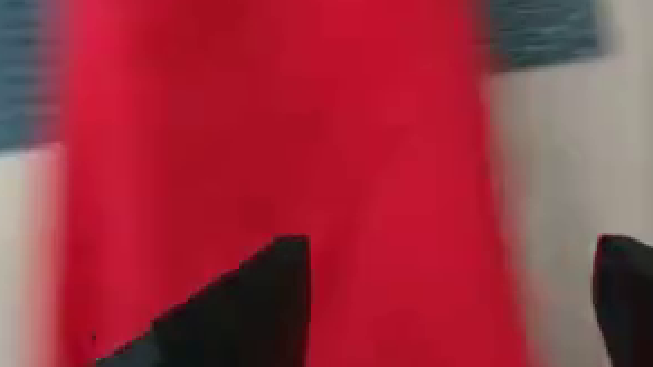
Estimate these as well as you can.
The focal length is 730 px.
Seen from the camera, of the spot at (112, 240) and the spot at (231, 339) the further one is the spot at (112, 240).
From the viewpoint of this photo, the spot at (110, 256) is 182 millimetres away.
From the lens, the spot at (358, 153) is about 186 millimetres away.
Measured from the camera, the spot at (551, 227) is 188 millimetres away.
